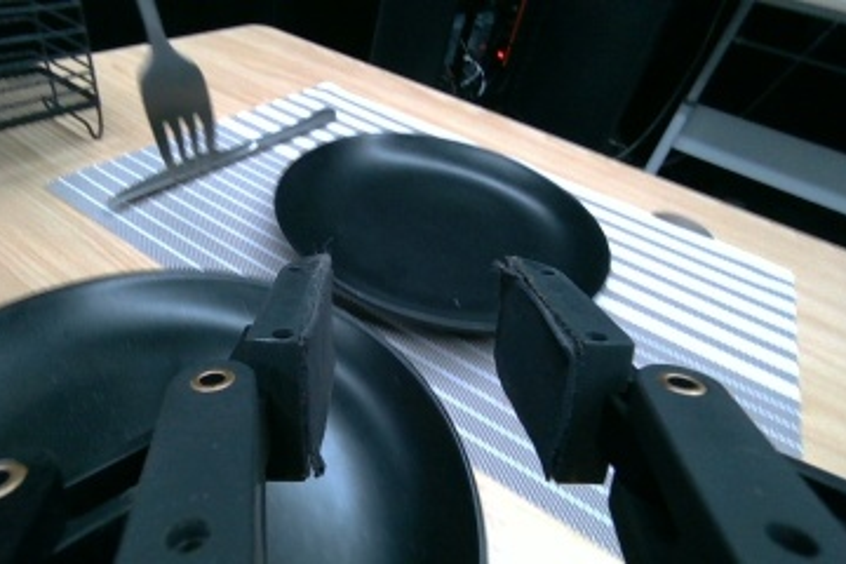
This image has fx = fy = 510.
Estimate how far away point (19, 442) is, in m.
0.181
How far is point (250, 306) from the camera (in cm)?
23.1
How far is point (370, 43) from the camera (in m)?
1.422
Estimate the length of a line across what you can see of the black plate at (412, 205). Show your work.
Actual size ≈ 20.3 cm
Opposite edges: (278, 186), (603, 279)
Size in pixels = √((603 - 278)² + (279 - 186)²) = 338 px
